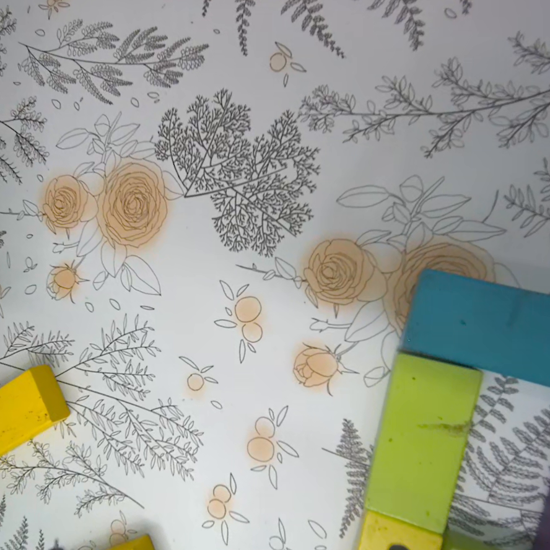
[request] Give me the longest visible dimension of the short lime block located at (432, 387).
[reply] 5.9 cm
